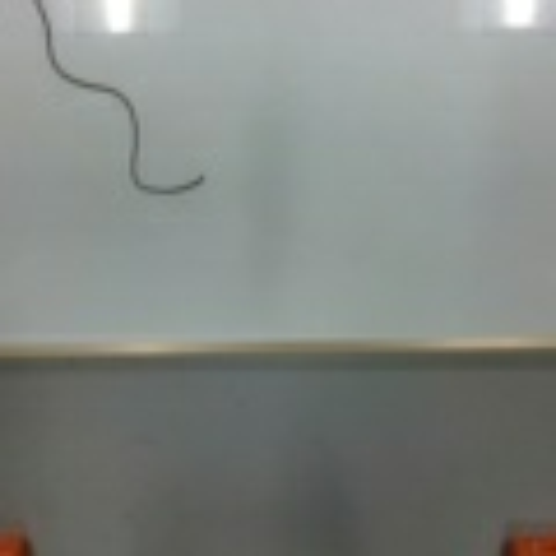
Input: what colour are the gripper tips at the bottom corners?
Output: they're orange.
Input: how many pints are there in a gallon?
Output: 8 pints
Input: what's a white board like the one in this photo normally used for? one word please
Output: writing
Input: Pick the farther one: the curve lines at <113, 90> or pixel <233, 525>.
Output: Pixel <233, 525>.
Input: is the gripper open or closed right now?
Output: open, fingers apart
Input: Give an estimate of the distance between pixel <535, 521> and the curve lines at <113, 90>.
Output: 290 mm.
